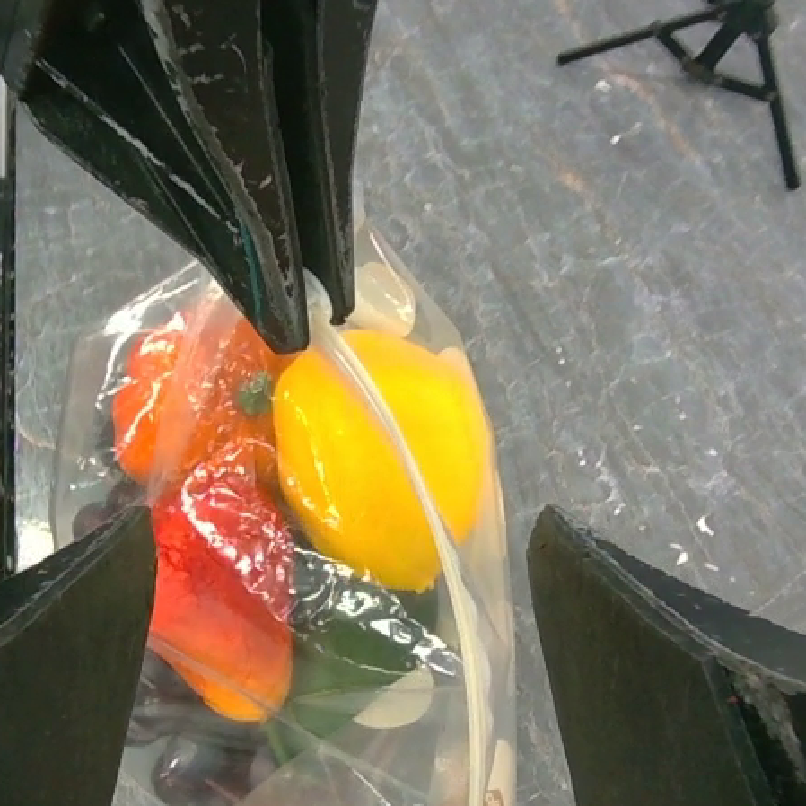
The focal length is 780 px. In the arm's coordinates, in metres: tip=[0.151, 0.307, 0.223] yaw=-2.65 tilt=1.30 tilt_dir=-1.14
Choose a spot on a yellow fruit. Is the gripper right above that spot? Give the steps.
Yellow fruit: at (345, 485)
Spot straight below the gripper: (276, 607)
Gap right in the picture ≈ 0.015 m
Gap up in the picture ≈ 0.030 m
Picture right, in the arm's axes = (cos(yaw), sin(yaw)) = (cos(-2.65), sin(-2.65)) = (-0.882, -0.472)
Picture up, in the arm's axes = (-sin(yaw), cos(yaw)) = (0.472, -0.882)
Move = gap right * picture right + gap up * picture up = 0.015 * (-0.882, -0.472) + 0.030 * (0.472, -0.882) = (0.001, -0.034) m
Target = tip + move = (0.151, 0.307) + (0.001, -0.034) = (0.152, 0.273) m
Distance to move = sqrt(0.001^2 + (-0.034)^2) = 0.034 m
Lined up (within 0.02 m)? 0.034 >= 0.02, so no
